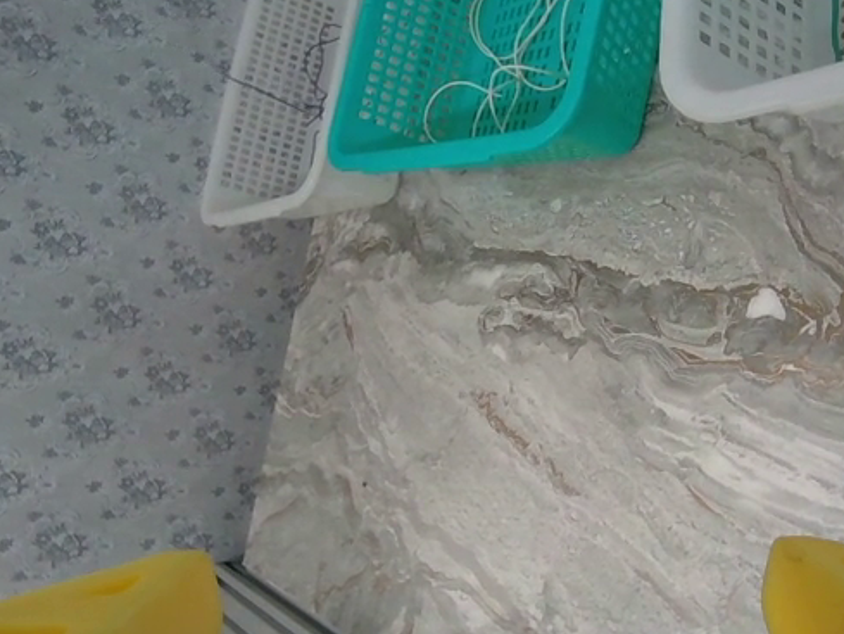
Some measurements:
What distance is the teal basket at (447, 147) from the robot's fingertips in inches? Round it.
~14 in

